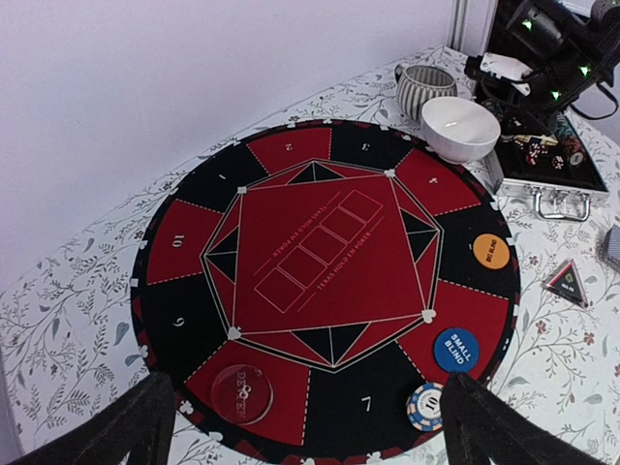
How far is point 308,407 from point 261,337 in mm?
86

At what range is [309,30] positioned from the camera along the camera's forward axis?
1.590ft

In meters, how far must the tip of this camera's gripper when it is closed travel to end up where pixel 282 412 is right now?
0.220

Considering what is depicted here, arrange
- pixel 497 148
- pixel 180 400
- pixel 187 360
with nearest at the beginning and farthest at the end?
1. pixel 180 400
2. pixel 187 360
3. pixel 497 148

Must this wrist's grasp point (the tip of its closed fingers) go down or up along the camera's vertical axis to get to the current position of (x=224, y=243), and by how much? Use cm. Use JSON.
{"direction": "up", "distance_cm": 3.3}

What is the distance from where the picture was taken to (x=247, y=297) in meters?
0.352

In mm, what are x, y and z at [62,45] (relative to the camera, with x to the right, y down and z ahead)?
(-285, -213, 271)

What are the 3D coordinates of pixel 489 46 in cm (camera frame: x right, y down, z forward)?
(31.7, -31.6, 45.4)

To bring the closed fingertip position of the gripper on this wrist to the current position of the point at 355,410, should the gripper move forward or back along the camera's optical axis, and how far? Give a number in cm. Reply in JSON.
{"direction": "forward", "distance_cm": 17.9}

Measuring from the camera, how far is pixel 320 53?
53.1 cm

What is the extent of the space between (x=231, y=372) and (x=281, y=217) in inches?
7.79

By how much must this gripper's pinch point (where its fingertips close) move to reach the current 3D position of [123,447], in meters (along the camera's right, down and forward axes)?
(-0.046, 0.003, -0.032)

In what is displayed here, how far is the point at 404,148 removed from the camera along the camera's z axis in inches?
18.64

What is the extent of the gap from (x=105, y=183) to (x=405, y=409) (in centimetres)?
48.1

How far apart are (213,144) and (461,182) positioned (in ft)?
1.271

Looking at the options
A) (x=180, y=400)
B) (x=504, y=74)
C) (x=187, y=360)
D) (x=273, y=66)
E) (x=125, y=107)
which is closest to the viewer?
(x=180, y=400)

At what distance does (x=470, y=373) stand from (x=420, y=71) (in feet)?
1.528

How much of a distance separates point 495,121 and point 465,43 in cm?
44.3

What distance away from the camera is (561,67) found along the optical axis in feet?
0.904

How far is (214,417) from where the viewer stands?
0.276 meters

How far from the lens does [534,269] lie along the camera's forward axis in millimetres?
337

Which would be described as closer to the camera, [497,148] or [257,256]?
[257,256]

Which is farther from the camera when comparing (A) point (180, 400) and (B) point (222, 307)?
(B) point (222, 307)

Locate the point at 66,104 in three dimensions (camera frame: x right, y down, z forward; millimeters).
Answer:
(-301, -155, 319)

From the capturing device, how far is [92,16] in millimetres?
275

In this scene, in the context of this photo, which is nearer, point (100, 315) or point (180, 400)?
point (180, 400)

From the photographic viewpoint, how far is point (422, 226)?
388 mm
